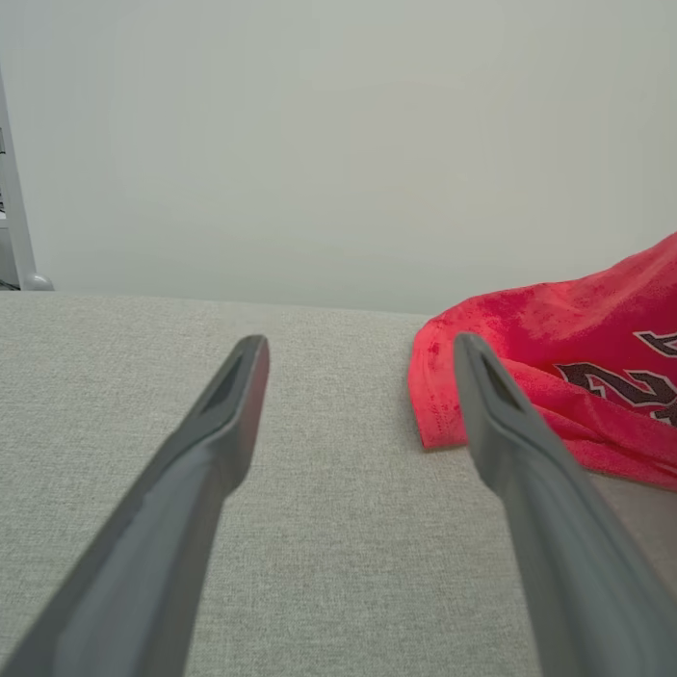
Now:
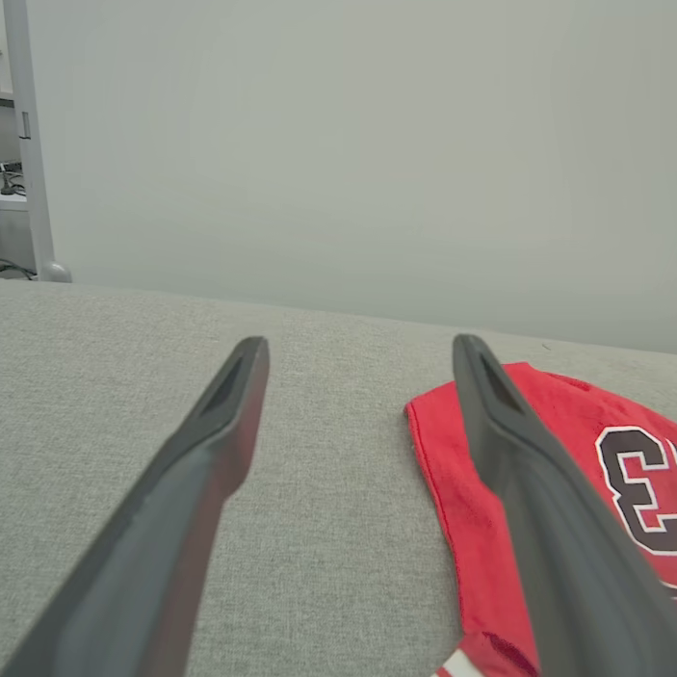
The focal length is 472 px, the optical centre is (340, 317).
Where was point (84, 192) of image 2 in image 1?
[61, 203]
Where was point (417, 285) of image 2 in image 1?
[395, 278]
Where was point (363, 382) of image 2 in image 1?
[332, 369]
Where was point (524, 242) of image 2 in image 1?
[496, 230]
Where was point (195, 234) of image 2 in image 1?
[173, 239]
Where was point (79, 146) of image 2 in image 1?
[53, 158]
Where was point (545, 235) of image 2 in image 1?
[517, 222]
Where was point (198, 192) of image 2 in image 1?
[173, 197]
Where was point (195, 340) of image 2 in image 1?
[167, 337]
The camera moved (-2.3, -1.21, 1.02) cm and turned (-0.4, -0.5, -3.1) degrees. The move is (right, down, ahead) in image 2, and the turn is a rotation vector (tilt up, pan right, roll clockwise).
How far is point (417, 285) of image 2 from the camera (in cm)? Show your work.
Match in image 1: (395, 278)
Lens distortion: small
Corrected for the turn = (395, 278) rotated by (0.4, 0.5, 3.1) degrees = (401, 278)
Disparity in x = 401 − 417 = -16 px
Pixels from centre = 401 − 340 = 61 px
Depth = (focal length × move right − pixels from centre × move ahead) / disparity = (472 × (-2.3) − 61 × 1.02) / (-16) = (-1085.6 − 62.22) / (-16) = -1147.82 / (-16) = 71.7 cm
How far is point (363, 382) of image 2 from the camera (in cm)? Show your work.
Match in image 1: (332, 369)
Lens distortion: small
Corrected for the turn = (332, 369) rotated by (0.4, 0.5, 3.1) degrees = (333, 365)
Disparity in x = 333 − 363 = -30 px
Pixels from centre = 333 − 340 = -7 px
Depth = (focal length × move right − pixels from centre × move ahead) / disparity = (472 × (-2.3) − (-7) × 1.02) / (-30) = (-1085.6 − (-7.14)) / (-30) = -1078.46 / (-30) = 35.9 cm
